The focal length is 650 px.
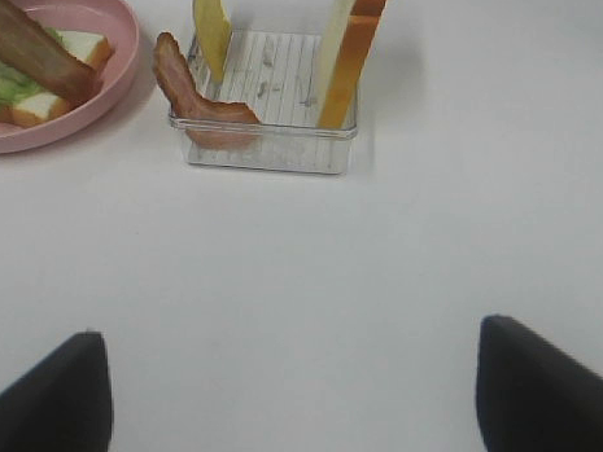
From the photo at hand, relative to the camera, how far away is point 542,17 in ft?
1.983

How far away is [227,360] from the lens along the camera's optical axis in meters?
0.383

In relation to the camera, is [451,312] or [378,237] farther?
[378,237]

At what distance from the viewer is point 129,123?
50.8 cm

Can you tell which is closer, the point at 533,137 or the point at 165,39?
the point at 165,39

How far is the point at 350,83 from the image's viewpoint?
17.79 inches

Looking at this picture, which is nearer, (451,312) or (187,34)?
(451,312)

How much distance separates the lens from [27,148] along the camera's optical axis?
0.471 m

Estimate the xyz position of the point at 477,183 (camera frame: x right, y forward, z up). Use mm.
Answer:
(128, 474, 31)

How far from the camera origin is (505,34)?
1.924 feet

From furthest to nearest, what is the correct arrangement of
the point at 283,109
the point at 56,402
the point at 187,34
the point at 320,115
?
the point at 187,34 → the point at 283,109 → the point at 320,115 → the point at 56,402

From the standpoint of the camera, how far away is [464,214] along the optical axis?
0.456m

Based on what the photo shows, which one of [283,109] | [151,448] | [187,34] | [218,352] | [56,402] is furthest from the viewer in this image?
[187,34]

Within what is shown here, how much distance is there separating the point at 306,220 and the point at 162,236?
99 millimetres

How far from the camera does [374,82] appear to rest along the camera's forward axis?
0.543 metres

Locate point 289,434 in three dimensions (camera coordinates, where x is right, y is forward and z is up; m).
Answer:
(-0.006, 0.357, -0.113)

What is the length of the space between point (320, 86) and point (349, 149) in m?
0.070

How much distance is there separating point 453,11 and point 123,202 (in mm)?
359

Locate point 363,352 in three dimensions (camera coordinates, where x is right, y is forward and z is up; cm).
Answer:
(3.7, 38.8, -7.5)

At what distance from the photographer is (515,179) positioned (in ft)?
1.568

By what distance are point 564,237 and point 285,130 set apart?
20.2 cm

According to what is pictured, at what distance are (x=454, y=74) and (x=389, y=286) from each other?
8.92 inches

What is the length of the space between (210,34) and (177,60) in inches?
3.60
